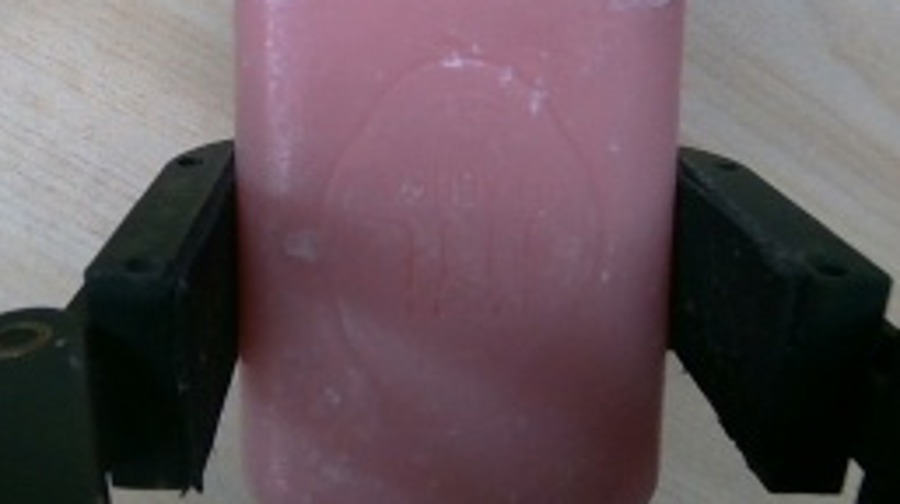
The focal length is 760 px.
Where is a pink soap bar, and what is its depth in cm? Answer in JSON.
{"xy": [460, 33], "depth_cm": 8.1}
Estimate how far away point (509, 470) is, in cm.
8.7
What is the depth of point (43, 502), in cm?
5.0
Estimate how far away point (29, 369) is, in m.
0.063
